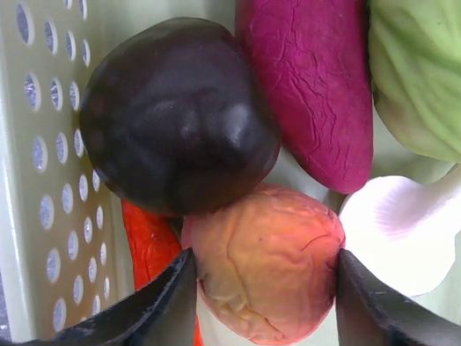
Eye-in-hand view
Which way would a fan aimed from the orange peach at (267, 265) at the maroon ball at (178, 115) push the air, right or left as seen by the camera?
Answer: left
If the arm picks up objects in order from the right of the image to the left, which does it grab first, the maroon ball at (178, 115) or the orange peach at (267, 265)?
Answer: the orange peach
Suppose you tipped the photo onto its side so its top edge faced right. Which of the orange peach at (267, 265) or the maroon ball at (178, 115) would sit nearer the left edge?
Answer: the orange peach
